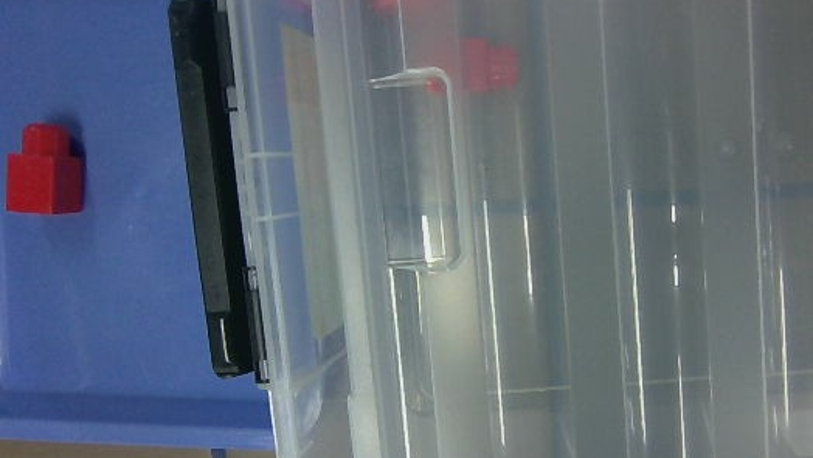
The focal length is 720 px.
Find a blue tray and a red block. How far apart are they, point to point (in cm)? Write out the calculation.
Blue tray: at (104, 360), depth ≈ 49.7 cm
Red block: at (42, 171), depth ≈ 45.1 cm
Offset across the image ≈ 12.7 cm
Depth offset = 49.7 − 45.1 = 4.6 cm
Straight-line distance = √(offset across the image² + depth offset²) = √(12.7² + 4.6²) = 13.5 cm
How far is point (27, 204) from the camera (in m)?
0.45
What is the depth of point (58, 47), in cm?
47.4
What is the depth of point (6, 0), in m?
0.47
